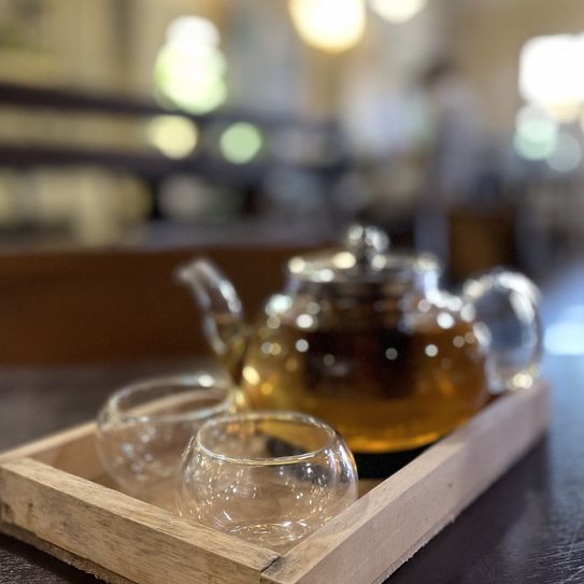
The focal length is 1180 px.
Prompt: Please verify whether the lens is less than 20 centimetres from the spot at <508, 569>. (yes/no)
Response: no

